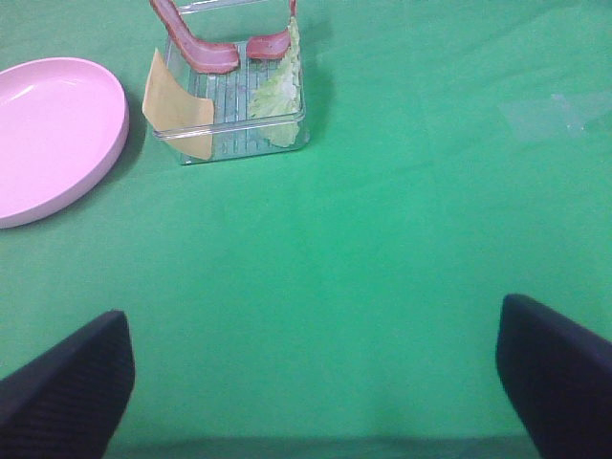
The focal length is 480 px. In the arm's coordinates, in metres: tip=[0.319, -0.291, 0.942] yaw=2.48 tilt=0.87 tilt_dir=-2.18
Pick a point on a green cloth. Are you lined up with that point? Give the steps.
Green cloth: at (309, 292)
Spot straight below the gripper: (319, 422)
Error right in the picture: about -0.006 m
Error up in the picture: about 0.089 m
Picture right, in the arm's axes = (cos(yaw), sin(yaw)) = (cos(2.48), sin(2.48)) = (-0.789, 0.614)
Picture up, in the arm's axes = (-sin(yaw), cos(yaw)) = (-0.614, -0.789)
Move = error right * picture right + error up * picture up = -0.006 * (-0.789, 0.614) + 0.089 * (-0.614, -0.789) = (-0.050, -0.074) m
Target = tip + move = (0.319, -0.291) + (-0.050, -0.074) = (0.269, -0.365) m
Distance to move = sqrt((-0.050)^2 + (-0.074)^2) = 0.089 m
Lined up (within 0.02 m)? 0.089 >= 0.02, so no
